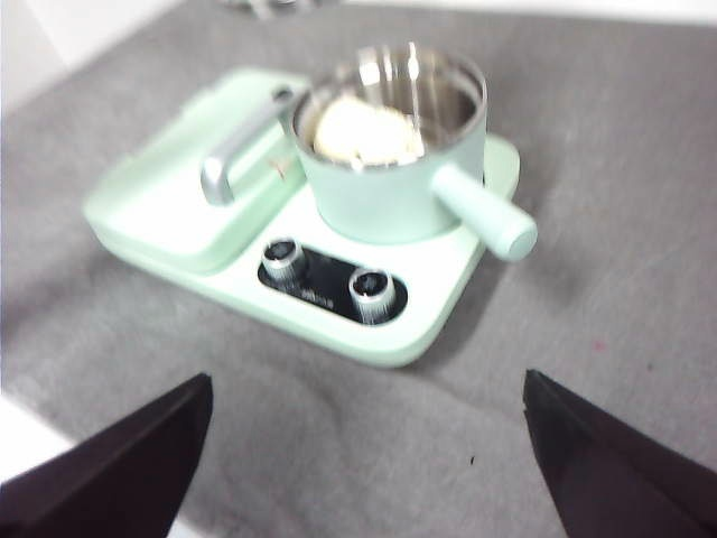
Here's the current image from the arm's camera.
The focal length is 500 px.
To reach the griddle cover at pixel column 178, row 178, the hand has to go left.
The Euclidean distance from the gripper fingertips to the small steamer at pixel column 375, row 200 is 26.5 cm.
